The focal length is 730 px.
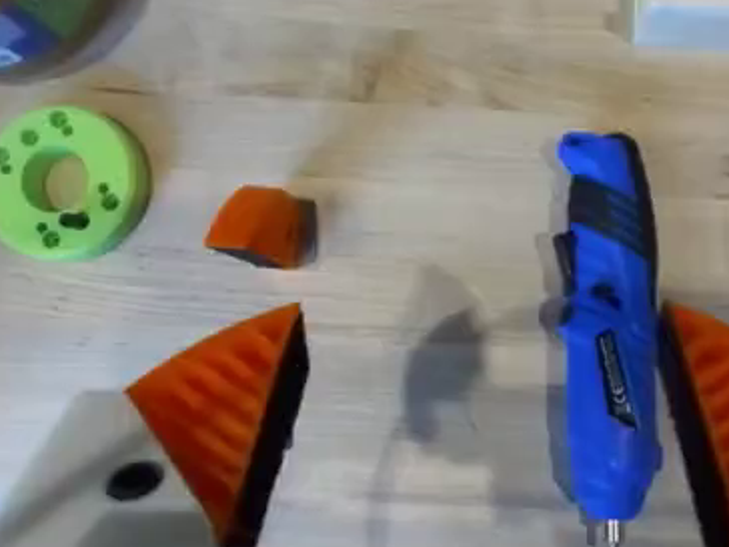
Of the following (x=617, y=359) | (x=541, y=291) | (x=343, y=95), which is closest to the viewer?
(x=617, y=359)

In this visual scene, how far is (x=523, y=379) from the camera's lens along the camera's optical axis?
0.40 metres

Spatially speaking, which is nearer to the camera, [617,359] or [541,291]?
[617,359]

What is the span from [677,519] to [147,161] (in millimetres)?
366

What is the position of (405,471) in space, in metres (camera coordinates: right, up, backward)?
(0.023, -0.111, -0.410)

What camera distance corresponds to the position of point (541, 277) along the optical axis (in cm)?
40.9

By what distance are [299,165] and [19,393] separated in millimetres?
208

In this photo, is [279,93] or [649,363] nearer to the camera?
[649,363]

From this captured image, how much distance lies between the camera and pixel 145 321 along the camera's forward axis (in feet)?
1.46

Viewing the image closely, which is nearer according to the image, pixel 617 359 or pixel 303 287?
pixel 617 359

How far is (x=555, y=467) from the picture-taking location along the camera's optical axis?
396mm

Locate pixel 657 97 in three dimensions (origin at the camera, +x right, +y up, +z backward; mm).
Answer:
(170, 103, -408)

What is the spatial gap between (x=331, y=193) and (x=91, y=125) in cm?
13.9

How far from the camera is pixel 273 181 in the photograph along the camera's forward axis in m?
0.44

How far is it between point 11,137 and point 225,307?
0.502 ft

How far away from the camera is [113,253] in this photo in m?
0.45

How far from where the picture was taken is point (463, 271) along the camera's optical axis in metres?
0.42

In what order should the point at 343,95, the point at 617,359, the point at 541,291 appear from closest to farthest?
the point at 617,359 < the point at 541,291 < the point at 343,95

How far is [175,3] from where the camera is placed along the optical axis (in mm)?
463

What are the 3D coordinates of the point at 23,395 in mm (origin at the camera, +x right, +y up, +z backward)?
(-193, -71, -451)

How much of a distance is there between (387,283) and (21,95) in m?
0.25

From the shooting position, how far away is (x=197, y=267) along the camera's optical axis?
1.451 feet

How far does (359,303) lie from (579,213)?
13.4 centimetres
